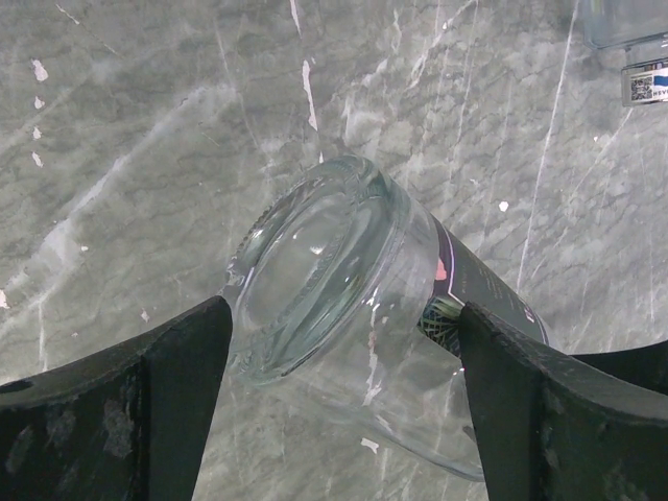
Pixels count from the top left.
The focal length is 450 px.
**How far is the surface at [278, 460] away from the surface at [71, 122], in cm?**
Roughly 18.1 cm in a straight line.

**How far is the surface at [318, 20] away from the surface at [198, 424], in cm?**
Roughly 17.4 cm in a straight line.

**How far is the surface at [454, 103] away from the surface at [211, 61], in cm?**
Roughly 13.0 cm in a straight line.

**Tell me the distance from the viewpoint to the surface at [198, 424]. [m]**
Depth: 0.121 m.

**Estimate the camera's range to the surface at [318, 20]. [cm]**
It's roughly 20.4 cm from the lens.

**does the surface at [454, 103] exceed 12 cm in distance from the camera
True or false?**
True.

